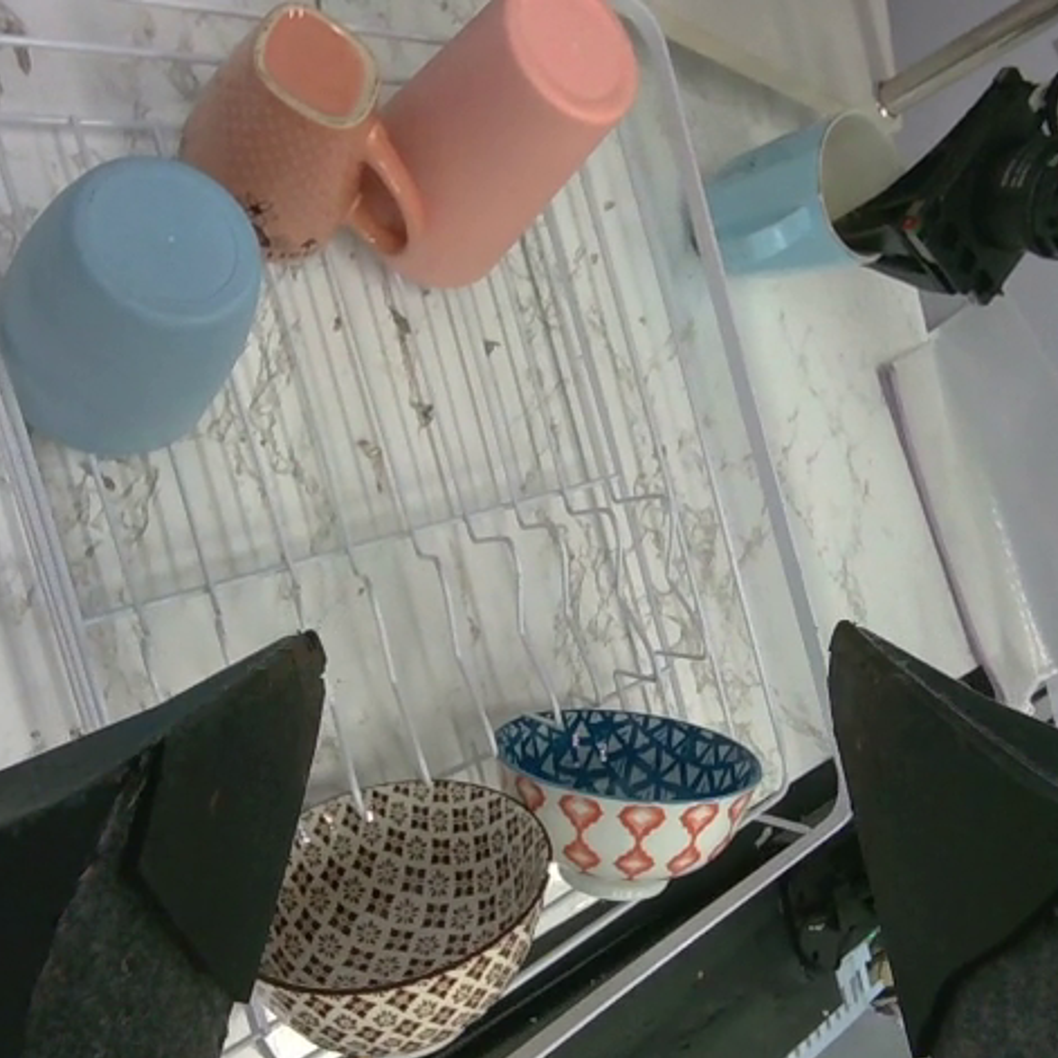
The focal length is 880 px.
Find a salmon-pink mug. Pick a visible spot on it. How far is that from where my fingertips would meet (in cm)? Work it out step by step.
Where the fingertips would meet: pixel (573, 653), depth ≈ 14.9 cm
Salmon-pink mug: pixel (284, 129), depth ≈ 30.6 cm
Forward = object depth - fingertip depth = 30.6 - 14.9 = 15.7 cm
Right of the fingertips ≈ -10.3 cm
Down from the fingertips ≈ -16.4 cm
Straight-line distance = √(forward² + right² + down²) = √(15.7² + (-10.3)² + (-16.4)²) = 24.9 cm
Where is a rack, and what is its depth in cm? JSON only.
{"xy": [497, 484], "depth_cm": 46.0}
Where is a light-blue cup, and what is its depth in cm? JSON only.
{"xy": [129, 297], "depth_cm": 24.2}
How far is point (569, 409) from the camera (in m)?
0.50
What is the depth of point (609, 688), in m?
0.49
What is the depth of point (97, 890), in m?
0.08
